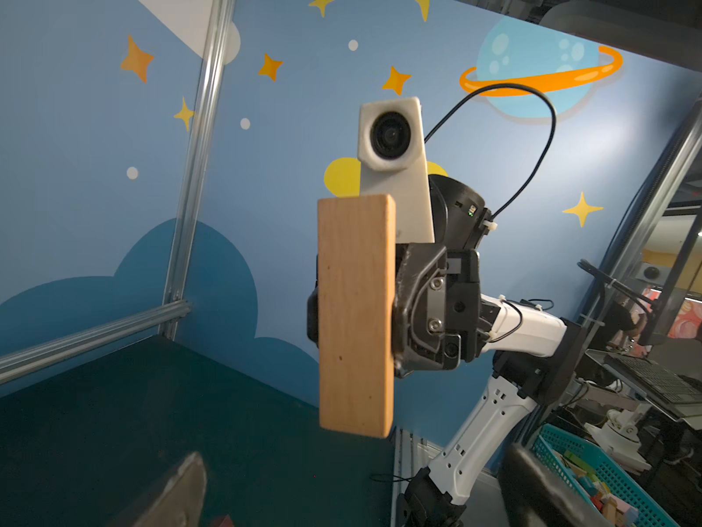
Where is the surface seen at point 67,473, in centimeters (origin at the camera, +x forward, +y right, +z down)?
(42.0, -43.3, 29.8)

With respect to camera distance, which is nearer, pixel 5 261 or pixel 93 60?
pixel 5 261

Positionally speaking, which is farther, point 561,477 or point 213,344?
point 213,344

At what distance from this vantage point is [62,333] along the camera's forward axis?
587 millimetres

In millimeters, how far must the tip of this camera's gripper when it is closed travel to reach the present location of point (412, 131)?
145

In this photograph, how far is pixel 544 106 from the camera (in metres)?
0.635

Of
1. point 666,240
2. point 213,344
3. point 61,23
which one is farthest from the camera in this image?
point 213,344

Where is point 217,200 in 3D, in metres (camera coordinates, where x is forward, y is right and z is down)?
(0.790, -0.350, -0.149)

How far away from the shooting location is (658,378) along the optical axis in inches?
24.30

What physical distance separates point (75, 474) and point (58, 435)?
3.48 inches

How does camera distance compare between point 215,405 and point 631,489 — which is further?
point 631,489

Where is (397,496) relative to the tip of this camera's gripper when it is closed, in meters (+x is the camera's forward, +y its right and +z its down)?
(0.490, 0.099, 0.397)

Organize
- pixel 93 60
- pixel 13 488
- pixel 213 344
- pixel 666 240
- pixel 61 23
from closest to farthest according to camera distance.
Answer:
pixel 13 488, pixel 61 23, pixel 93 60, pixel 666 240, pixel 213 344

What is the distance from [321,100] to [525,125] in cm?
44.3

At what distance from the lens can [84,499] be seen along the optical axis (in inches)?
15.56

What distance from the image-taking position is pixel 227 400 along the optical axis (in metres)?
0.673

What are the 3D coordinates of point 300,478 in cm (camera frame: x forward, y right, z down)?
(54.3, -9.9, 39.4)

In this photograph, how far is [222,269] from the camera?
822mm

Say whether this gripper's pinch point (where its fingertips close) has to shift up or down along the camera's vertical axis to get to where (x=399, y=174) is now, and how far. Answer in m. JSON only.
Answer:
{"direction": "up", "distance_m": 0.105}

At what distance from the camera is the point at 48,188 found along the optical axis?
50.4cm

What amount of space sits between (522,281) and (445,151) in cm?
33.1

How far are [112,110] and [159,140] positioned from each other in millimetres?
111

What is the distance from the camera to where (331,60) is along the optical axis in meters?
0.691

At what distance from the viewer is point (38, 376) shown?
548 millimetres

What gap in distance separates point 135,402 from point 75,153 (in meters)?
0.445

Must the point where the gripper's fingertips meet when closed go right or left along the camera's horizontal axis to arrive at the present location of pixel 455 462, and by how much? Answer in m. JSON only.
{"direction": "right", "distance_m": 0.168}

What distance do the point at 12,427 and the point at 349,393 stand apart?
2.277ft
